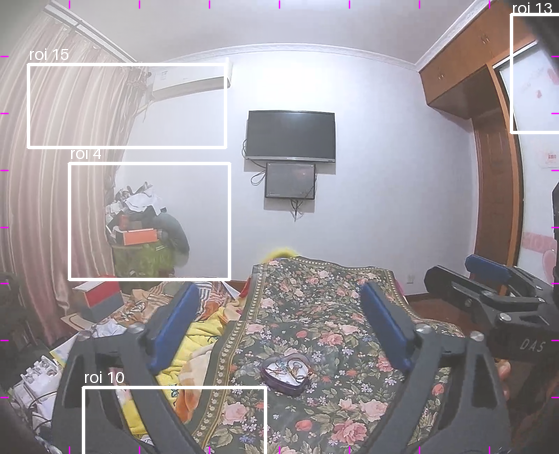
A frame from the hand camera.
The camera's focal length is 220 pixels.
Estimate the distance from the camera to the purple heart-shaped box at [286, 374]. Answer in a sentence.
Relative to the camera, the purple heart-shaped box at [286, 374] sits at a depth of 0.35 metres.
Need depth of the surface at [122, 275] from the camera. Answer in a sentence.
From where the picture was taken, the surface at [122, 275] is about 1.40 metres away.
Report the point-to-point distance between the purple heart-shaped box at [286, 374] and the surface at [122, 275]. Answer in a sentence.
The distance from the purple heart-shaped box at [286, 374] to the surface at [122, 275] is 1.70 metres.
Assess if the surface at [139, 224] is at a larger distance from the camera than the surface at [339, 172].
Nope
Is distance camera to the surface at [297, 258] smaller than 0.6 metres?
Nope
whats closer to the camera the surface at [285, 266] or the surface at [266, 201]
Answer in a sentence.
Weighing the surface at [285, 266] against the surface at [266, 201] for camera distance, the nearer is the surface at [285, 266].
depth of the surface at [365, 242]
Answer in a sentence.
The photo places the surface at [365, 242] at a depth of 1.77 metres.
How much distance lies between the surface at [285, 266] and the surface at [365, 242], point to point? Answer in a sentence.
The distance from the surface at [285, 266] to the surface at [365, 242] is 1.04 metres.
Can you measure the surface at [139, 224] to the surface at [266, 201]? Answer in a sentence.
From the surface at [139, 224] to the surface at [266, 201] it is 1.06 metres.
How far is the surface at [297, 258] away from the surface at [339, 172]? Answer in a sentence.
The 3D distance between the surface at [297, 258] and the surface at [339, 172] comes to 0.95 metres.
